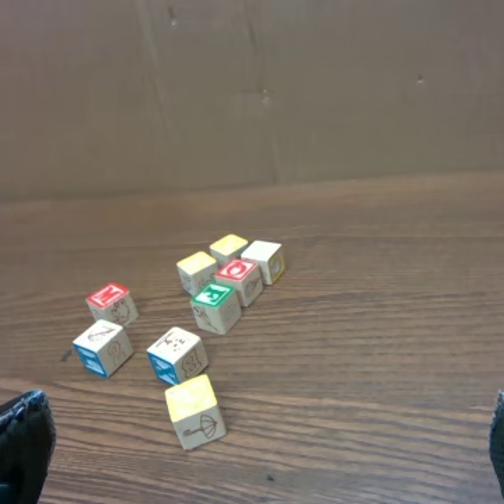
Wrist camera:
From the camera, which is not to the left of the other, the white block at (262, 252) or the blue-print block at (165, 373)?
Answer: the white block
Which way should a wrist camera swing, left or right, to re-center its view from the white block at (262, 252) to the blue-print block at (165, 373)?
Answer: left
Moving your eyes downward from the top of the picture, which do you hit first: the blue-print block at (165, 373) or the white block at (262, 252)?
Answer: the white block
